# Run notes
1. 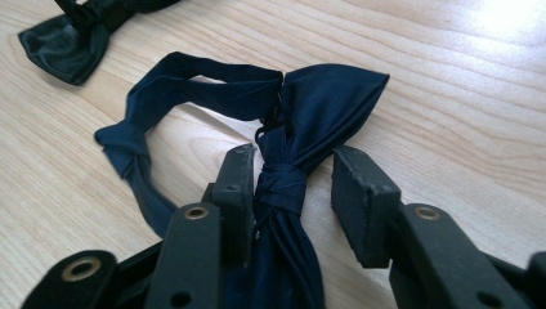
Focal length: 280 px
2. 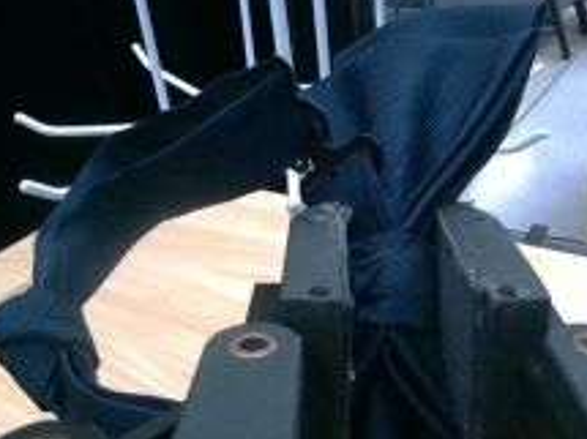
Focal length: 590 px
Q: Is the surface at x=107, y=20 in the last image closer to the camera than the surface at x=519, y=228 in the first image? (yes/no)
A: No
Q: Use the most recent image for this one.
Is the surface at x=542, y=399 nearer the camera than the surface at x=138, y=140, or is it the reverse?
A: The surface at x=542, y=399
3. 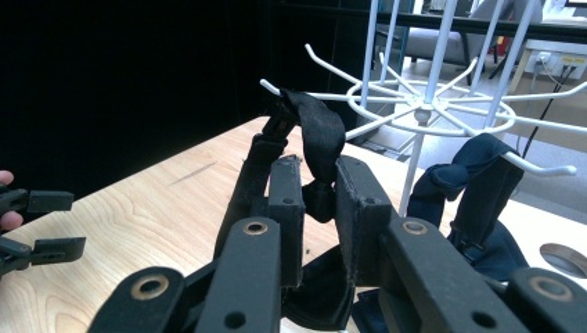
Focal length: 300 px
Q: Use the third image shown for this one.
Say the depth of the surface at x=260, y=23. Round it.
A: Roughly 136 centimeters
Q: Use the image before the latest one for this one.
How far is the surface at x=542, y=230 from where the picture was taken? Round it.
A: Roughly 163 centimeters
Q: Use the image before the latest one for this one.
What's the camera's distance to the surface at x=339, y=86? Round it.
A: Roughly 13 centimeters
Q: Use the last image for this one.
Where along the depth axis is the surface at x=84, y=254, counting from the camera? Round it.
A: Roughly 35 centimeters
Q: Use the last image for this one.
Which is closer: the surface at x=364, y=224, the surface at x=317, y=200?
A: The surface at x=364, y=224
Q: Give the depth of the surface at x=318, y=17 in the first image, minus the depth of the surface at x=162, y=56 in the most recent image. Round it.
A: -90 centimeters
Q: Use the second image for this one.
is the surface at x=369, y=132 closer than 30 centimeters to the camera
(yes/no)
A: Yes
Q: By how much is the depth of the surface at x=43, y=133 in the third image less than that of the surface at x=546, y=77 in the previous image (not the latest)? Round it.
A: 187 centimeters
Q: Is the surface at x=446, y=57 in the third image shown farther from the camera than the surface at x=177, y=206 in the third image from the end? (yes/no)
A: Yes
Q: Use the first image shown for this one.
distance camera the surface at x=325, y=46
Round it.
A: Roughly 14 centimeters
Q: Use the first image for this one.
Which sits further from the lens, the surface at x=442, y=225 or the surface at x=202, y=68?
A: The surface at x=202, y=68
